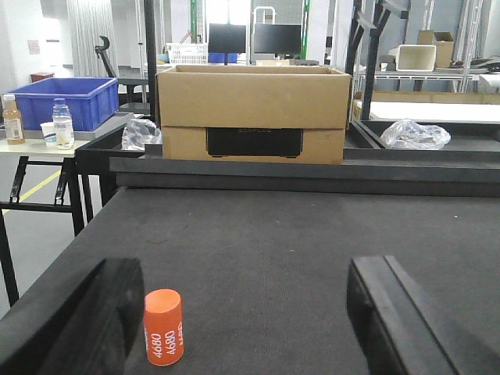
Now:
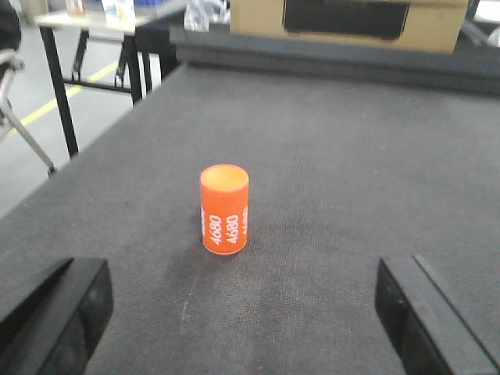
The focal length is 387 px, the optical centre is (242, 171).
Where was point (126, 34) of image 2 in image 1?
[65, 157]
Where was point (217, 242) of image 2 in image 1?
[159, 356]
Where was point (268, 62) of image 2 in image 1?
[197, 181]
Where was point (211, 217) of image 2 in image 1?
[152, 335]
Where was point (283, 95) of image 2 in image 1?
[211, 210]
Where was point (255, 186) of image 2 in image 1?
[189, 299]
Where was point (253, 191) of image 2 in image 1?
[188, 304]
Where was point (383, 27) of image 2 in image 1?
[285, 148]
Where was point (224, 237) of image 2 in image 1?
[164, 351]
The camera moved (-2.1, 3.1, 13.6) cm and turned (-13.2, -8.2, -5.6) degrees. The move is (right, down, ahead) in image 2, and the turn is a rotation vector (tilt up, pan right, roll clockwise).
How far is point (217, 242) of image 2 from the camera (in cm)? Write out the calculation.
Same point in image 1: (159, 356)
Lens distortion: small
Corrected for the turn = (159, 356) rotated by (13.2, 8.2, 5.6) degrees = (208, 248)
Parallax in x = 208 - 217 = -9 px, too small to triangulate
Depth by eye ≈ 38.3 cm
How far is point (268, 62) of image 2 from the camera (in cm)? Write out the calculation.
Same point in image 1: (197, 181)
Lens distortion: small
Corrected for the turn = (197, 181) rotated by (13.2, 8.2, 5.6) degrees = (256, 89)
Parallax in y = 89 - 62 = 27 px
Pixels from centre = 89 - 171 = -82 px
Depth = (focal length * move down - pixels from centre * move ahead) / parallax = (387 * 3.1 - (-82) * 13.6) / 27 = (1199.7 - (-1115.2)) / 27 = 2314.9 / 27 = 85.7 cm
